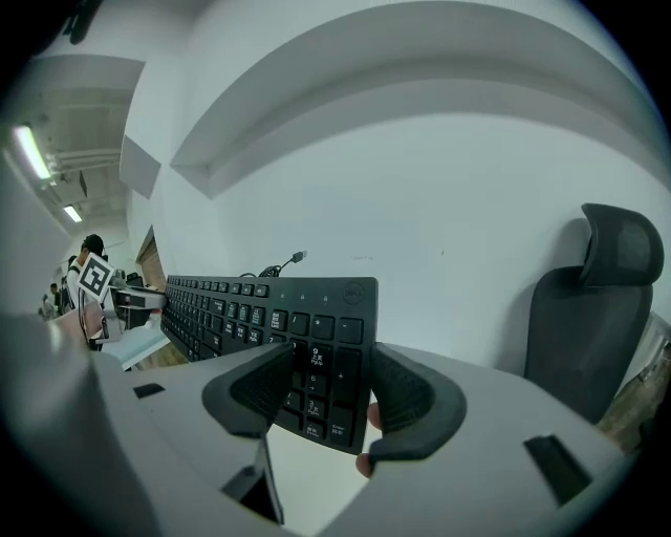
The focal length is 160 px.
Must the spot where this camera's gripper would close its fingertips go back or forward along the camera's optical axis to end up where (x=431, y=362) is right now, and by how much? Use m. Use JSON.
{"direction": "back", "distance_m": 0.042}

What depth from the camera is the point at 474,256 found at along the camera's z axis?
0.270 metres

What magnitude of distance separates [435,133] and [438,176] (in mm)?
92

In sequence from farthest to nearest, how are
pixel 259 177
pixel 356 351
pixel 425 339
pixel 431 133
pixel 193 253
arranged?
pixel 193 253, pixel 259 177, pixel 425 339, pixel 431 133, pixel 356 351

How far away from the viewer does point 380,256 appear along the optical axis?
1.162 feet

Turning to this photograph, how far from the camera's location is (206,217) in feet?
1.713

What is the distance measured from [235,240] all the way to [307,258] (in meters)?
0.323

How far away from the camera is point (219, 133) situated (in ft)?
1.099

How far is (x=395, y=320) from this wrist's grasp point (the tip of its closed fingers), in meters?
0.336

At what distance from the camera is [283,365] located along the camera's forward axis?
0.089m

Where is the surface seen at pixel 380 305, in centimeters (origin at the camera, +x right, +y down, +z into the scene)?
(11.7, 10.5, 39.0)

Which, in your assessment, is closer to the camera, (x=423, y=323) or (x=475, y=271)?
(x=475, y=271)

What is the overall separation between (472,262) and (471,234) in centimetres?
6.1

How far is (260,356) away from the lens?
7.8cm

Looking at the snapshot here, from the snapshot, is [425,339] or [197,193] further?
[197,193]

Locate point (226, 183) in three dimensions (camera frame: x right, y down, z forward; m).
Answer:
(-0.389, -0.297, 0.475)

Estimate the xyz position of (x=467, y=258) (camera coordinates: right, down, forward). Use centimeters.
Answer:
(28.1, -1.3, 27.8)

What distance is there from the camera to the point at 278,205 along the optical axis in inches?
16.49

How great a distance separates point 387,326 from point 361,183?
36.3cm

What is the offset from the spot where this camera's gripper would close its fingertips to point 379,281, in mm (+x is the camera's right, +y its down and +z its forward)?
(115, -13, 266)

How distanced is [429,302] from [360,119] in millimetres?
448

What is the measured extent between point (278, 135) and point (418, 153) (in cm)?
36.3

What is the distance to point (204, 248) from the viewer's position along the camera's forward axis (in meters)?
0.521

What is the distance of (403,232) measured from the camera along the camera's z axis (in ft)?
1.045

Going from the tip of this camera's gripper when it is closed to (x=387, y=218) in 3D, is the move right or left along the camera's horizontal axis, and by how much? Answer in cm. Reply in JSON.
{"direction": "right", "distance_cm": 12.1}

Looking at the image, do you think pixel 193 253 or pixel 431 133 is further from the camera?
pixel 193 253

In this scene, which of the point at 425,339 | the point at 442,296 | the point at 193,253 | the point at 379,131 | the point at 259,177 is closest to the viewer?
the point at 379,131
